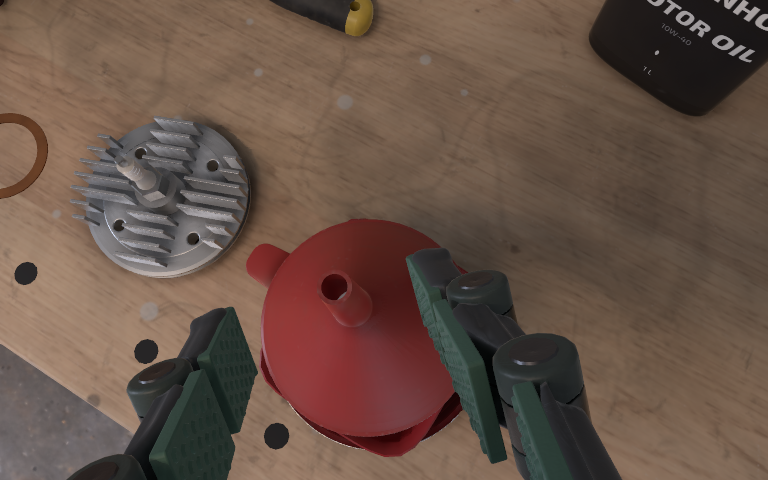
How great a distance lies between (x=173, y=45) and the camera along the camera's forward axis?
1.678 feet

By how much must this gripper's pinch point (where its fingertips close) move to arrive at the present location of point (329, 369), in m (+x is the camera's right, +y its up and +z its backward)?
(-0.010, -0.030, -0.104)

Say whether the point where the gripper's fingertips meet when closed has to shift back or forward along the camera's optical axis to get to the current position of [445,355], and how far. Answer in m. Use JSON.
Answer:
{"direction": "back", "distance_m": 0.024}

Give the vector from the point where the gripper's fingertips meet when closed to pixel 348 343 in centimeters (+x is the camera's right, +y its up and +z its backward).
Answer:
(0.0, -1.5, -8.8)

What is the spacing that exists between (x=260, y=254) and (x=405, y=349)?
10.9cm

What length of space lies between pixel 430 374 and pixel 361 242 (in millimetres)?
73

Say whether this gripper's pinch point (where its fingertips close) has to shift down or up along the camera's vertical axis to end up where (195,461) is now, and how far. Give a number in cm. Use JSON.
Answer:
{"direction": "down", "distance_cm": 1.8}

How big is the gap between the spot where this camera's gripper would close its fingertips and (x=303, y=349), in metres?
0.12

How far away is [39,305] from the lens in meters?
0.46

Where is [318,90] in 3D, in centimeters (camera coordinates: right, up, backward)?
(-5.5, 12.6, -49.6)

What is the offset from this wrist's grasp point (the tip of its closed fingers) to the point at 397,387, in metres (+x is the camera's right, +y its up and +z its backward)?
(0.021, -0.040, -0.112)

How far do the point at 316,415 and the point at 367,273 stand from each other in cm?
8.6

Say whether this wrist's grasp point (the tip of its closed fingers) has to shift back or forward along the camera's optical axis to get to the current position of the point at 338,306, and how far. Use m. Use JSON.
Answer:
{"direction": "forward", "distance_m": 0.034}

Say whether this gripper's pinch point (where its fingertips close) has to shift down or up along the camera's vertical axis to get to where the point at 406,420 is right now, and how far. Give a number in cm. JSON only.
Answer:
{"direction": "down", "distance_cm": 6.1}

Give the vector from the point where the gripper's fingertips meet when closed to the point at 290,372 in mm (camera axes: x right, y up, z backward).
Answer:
(-32, -37, -128)

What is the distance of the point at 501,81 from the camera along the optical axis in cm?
49.1

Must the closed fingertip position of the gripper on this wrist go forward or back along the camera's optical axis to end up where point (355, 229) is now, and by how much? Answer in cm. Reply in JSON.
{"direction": "forward", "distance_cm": 14.9}

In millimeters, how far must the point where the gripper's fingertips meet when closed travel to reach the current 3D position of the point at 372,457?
291

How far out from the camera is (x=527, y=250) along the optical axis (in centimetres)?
45.8

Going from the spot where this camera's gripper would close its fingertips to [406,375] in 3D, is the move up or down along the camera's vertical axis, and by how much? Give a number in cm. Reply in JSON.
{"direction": "down", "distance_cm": 3.4}
